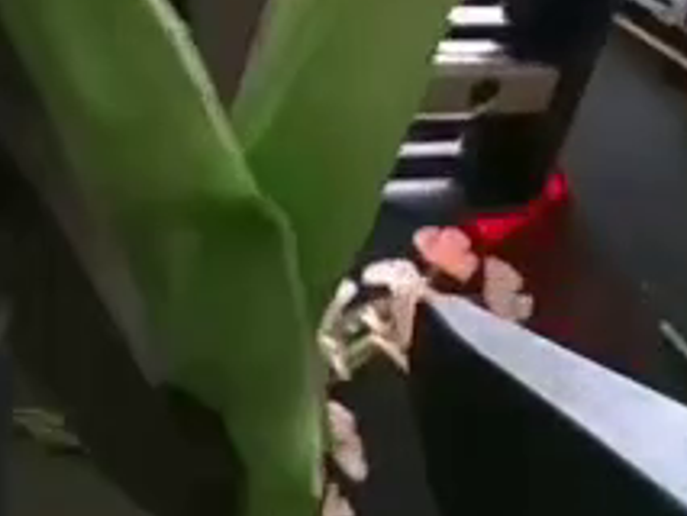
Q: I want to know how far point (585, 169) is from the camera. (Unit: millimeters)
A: 583
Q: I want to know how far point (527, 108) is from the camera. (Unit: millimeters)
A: 205
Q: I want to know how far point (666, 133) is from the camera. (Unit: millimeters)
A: 584
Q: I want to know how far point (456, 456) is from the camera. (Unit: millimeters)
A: 100
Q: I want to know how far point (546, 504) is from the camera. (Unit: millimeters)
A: 86
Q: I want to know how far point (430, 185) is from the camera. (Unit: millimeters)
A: 217
